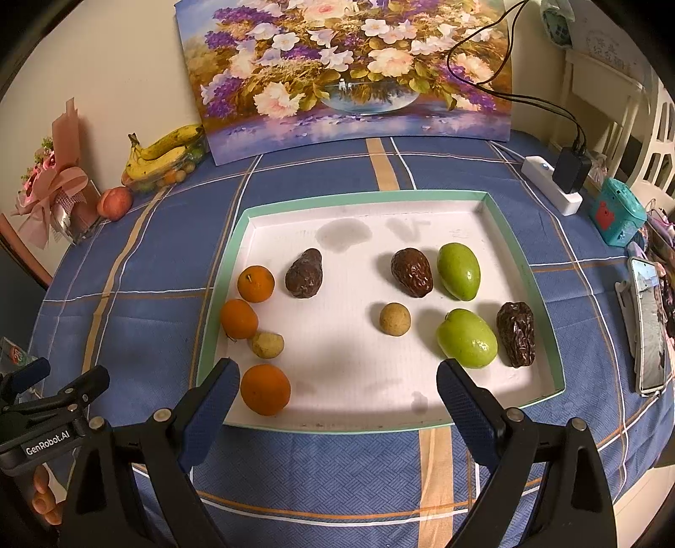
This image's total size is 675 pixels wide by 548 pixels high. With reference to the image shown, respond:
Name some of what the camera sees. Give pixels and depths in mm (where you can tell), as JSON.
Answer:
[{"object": "phone", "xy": [646, 329]}, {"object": "black plug", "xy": [559, 180]}, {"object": "flower painting", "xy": [349, 72], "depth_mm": 311}, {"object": "teal box", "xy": [617, 211]}]

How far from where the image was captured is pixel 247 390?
0.170 metres

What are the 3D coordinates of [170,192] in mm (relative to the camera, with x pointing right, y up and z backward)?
(-327, 191, -407)

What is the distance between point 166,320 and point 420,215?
315 mm

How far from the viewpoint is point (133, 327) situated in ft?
0.816

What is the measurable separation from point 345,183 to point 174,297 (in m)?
0.259

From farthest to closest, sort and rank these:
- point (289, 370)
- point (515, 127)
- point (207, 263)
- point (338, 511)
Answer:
point (515, 127), point (207, 263), point (289, 370), point (338, 511)

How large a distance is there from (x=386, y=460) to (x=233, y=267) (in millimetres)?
227

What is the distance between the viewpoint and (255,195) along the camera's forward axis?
33.7 cm

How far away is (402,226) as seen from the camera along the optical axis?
271 millimetres

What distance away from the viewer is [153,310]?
258 millimetres

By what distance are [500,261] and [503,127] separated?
33.9 cm

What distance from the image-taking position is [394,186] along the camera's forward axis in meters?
0.301

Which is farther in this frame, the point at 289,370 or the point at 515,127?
the point at 515,127

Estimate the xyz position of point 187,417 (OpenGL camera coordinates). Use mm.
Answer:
(-48, -41, -65)

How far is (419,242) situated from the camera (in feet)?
0.840

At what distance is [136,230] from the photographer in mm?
361

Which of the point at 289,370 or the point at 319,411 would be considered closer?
the point at 319,411
